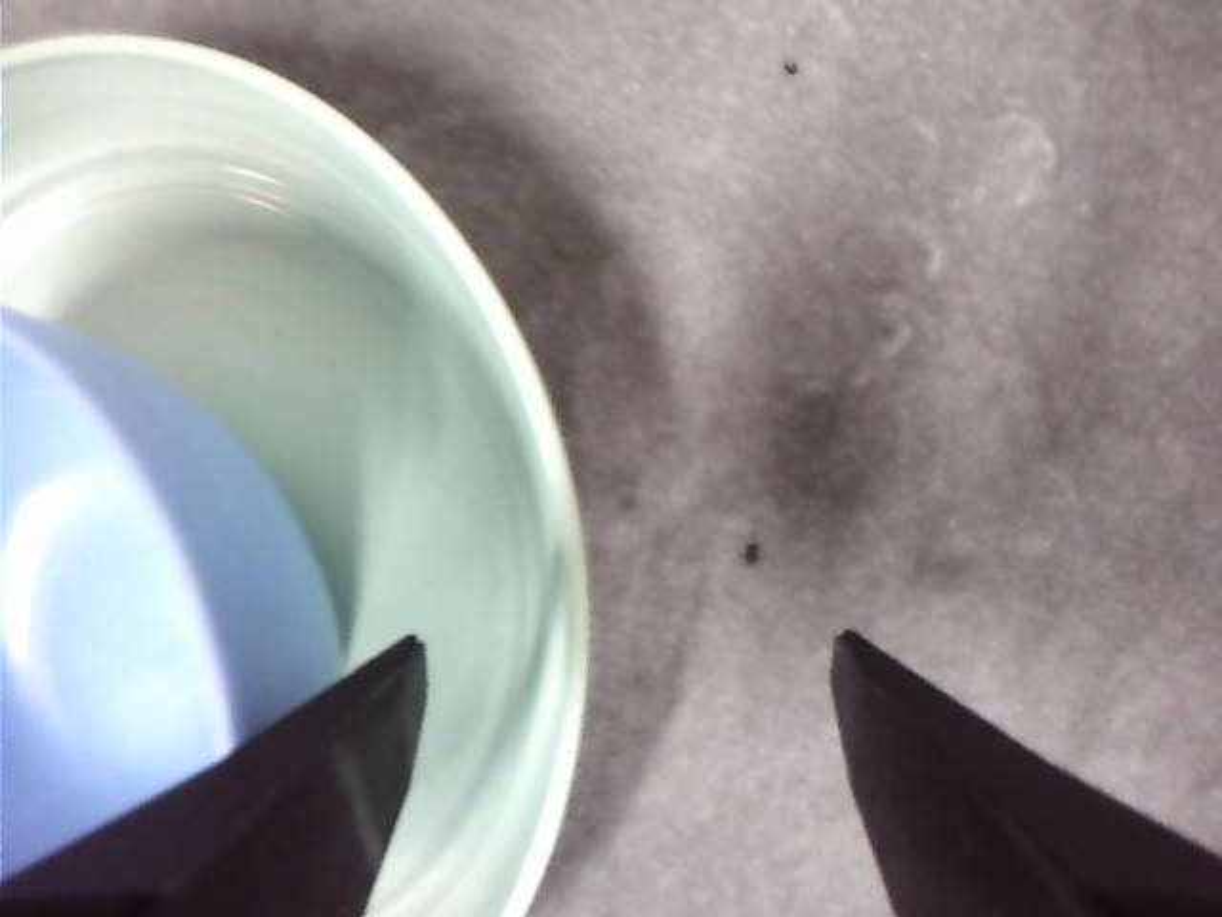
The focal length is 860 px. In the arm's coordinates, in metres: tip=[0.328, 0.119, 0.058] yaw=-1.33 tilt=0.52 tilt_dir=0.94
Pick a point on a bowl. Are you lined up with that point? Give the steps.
Bowl: at (115, 612)
Going straight down, the gripper lands at: (691, 626)
Offset right in the image ≈ -0.119 m
Offset up in the image ≈ -0.004 m
Image right, in the arm's axes = (cos(yaw), sin(yaw)) = (cos(-1.33), sin(-1.33)) = (0.238, -0.971)
Image up, in the arm's axes = (-sin(yaw), cos(yaw)) = (0.971, 0.238)
Move = offset right × image right + offset up × image up = -0.119 × (0.238, -0.971) + (-0.004) × (0.971, 0.238) = (-0.032, 0.115) m
Target = tip + move = (0.328, 0.119) + (-0.032, 0.115) = (0.296, 0.234) m
Length of the move = √((-0.032)² + 0.115²) = 0.119 m
Lined up (within 0.02 m)? 0.119 ≥ 0.02, so no
